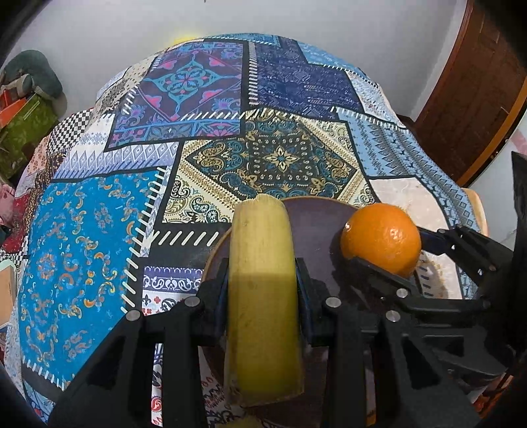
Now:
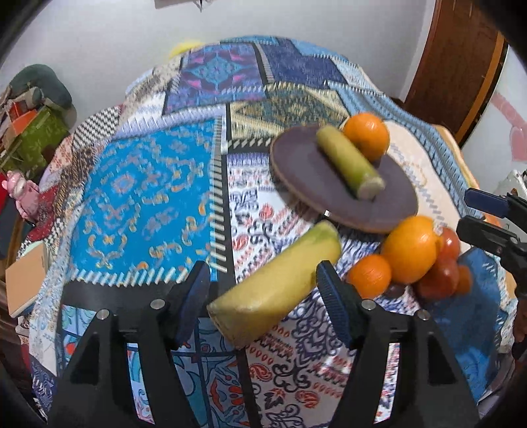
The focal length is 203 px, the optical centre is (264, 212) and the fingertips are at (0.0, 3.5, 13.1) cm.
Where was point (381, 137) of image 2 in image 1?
[410, 251]
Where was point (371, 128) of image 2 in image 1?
[394, 239]
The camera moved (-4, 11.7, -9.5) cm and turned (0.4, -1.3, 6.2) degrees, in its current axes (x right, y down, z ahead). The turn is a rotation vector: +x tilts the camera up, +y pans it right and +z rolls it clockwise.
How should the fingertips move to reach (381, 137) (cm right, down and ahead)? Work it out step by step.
In image 1: (410, 251)
Lens distortion: too large to triangulate
Depth ≈ 21.7 cm
Right of the camera ≈ 15.2 cm
Down from the camera ≈ -9.7 cm
Offset = (right, down, depth) - fingertips = (15.2, -9.7, 21.7) - (0.0, 3.5, 13.1) = (15.2, -13.2, 8.6) cm
Between the fingers? no
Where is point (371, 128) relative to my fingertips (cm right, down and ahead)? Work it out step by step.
In image 1: (394, 239)
Lens distortion: too large to triangulate
Depth ≈ 21.8 cm
Right of the camera ≈ 13.7 cm
Down from the camera ≈ -10.8 cm
Offset = (right, down, depth) - fingertips = (13.7, -10.8, 21.8) - (0.0, 3.5, 13.1) = (13.7, -14.3, 8.7) cm
Between the fingers? no
